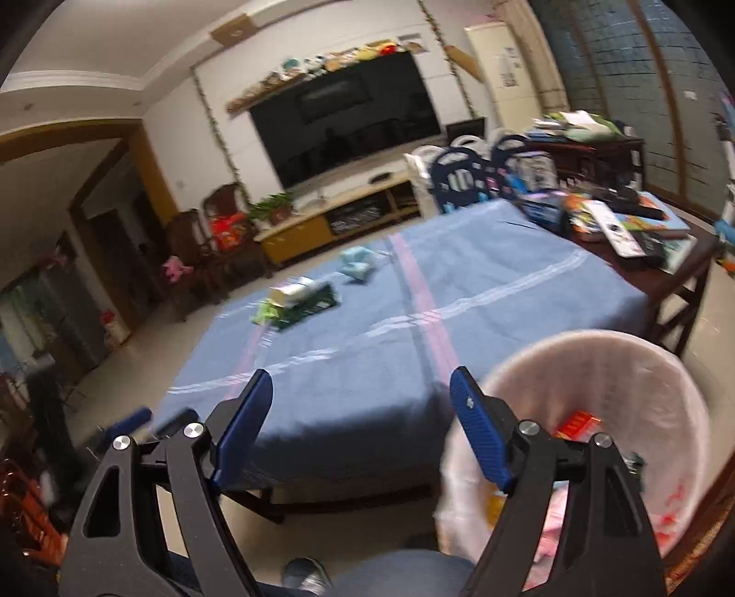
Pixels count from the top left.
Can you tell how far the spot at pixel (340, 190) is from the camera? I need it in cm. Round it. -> ~266cm
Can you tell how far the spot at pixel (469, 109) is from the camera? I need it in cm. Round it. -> ~229cm
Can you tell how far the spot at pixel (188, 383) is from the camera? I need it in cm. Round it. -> ~51cm
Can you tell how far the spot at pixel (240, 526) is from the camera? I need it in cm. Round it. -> ~61cm
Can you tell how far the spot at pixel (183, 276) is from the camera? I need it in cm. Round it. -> ~258cm
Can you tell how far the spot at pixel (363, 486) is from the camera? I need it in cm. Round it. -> ~59cm
